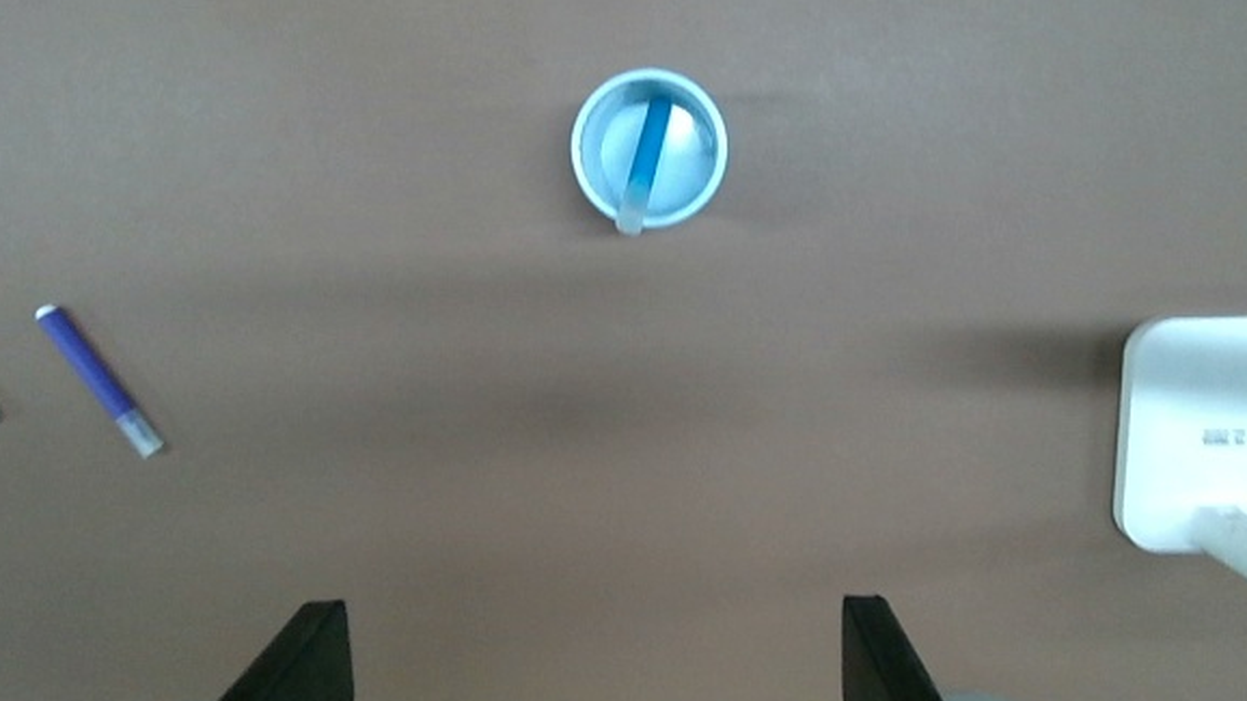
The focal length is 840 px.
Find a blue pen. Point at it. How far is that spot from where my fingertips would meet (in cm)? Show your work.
Where the fingertips would meet: at (597, 613), depth ≈ 16.4 cm
Blue pen: at (55, 318), depth ≈ 60.9 cm
Forward = object depth − fingertip depth = 60.9 − 16.4 = 44.5 cm
Right of the fingertips ≈ -42.9 cm
Down from the fingertips ≈ -5.4 cm
Total distance = √(forward² + right² + down²) = √(44.5² + (-42.9)² + (-5.4)²) = 62.0 cm
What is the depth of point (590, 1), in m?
0.562
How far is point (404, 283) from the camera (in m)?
0.602
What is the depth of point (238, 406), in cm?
62.5
